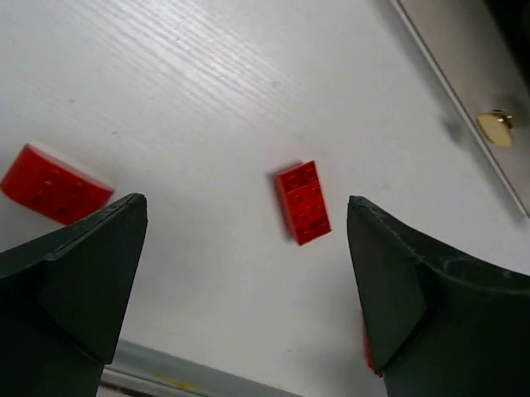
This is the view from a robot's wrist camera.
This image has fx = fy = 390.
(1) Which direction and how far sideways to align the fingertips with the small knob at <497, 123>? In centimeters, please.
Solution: right by 20.9 cm
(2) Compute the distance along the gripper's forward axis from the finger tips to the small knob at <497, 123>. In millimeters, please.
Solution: ~156 mm
